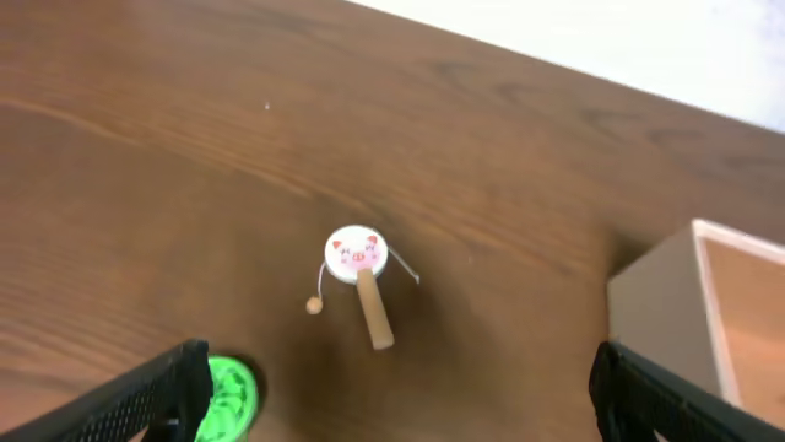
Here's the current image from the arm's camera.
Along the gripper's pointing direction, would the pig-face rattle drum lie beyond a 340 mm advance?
No
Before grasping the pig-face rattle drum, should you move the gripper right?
No
